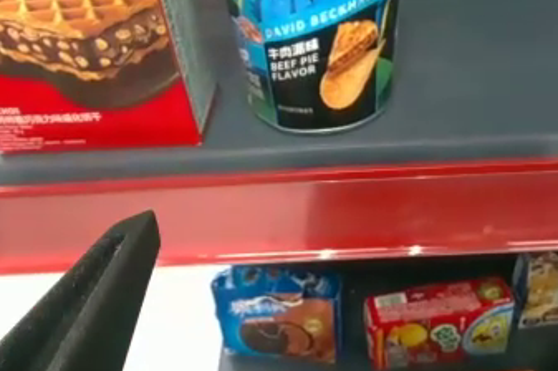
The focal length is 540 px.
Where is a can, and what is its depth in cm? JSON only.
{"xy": [312, 9], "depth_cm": 18.9}
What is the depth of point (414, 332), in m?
0.536
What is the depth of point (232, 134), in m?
0.230
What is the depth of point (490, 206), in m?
0.223
